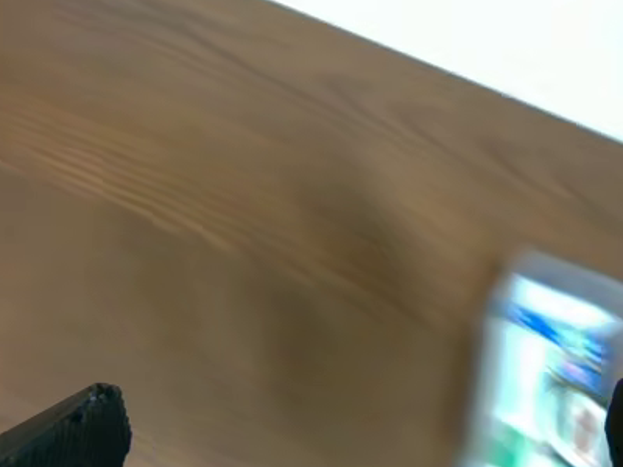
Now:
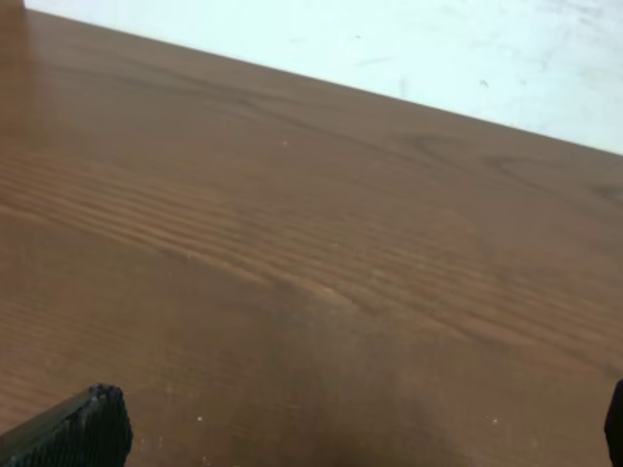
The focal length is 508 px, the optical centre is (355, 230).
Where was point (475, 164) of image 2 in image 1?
[384, 113]
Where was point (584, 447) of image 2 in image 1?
[373, 368]
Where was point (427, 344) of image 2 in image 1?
[288, 288]
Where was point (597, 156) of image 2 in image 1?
[504, 105]
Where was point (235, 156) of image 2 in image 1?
[171, 99]
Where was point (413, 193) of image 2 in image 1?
[317, 145]
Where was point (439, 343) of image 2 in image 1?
[298, 287]
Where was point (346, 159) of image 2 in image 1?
[268, 104]
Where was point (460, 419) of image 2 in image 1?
[295, 343]
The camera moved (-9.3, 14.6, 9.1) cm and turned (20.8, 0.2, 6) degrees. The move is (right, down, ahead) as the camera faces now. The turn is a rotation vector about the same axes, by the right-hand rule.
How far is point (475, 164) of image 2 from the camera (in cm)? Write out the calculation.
Match in image 1: (384, 113)
Lens distortion: small
Corrected for the turn = (384, 113) rotated by (-20.8, -0.2, -6) degrees = (379, 297)
Parallax in y = 297 - 164 = 133 px
Pixels from centre = 297 - 230 = 67 px
Depth = (focal length · move down - pixels from centre · move ahead) / parallax = (508 · 14.6 - 67 · 9.1) / 133 = (7416.8 - 609.7) / 133 = 6807.1 / 133 = 51.2 cm
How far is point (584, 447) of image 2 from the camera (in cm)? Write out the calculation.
Match in image 1: (373, 368)
Lens distortion: small
Corrected for the turn = (373, 368) rotated by (-20.8, -0.2, -6) degrees = (403, 595)
Parallax in x = 403 - 584 = -181 px
Pixels from centre = 403 - 355 = 48 px
Depth = (focal length · move right - pixels from centre · move ahead) / parallax = (508 · (-9.3) - 48 · 9.1) / (-181) = (-4724.4 - 436.8) / (-181) = -5161.2 / (-181) = 28.5 cm
